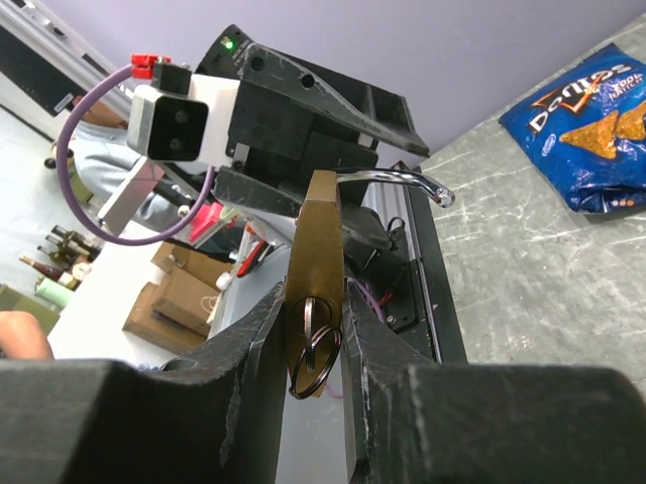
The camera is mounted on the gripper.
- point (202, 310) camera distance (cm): 248
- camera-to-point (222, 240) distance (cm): 153
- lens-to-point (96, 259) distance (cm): 247
